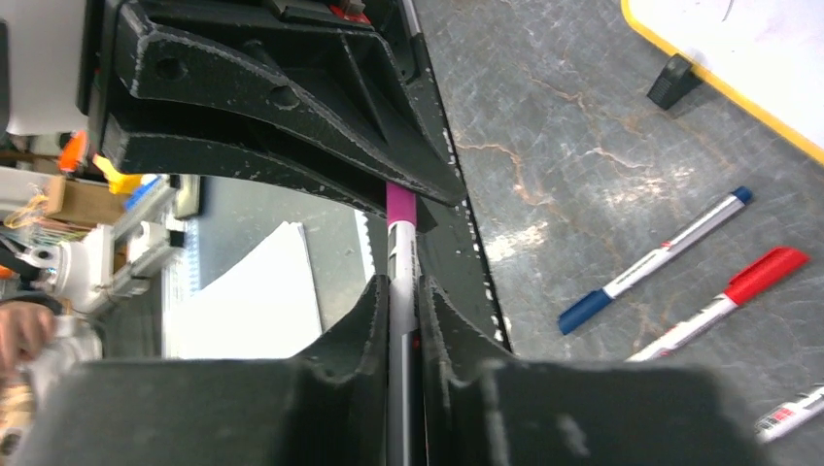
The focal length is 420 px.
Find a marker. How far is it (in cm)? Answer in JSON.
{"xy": [734, 203], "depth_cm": 24.5}
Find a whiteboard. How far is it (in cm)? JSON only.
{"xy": [750, 41], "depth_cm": 22.4}
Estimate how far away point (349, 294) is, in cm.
43.7
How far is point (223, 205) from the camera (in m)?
0.63
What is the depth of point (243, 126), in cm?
15.1
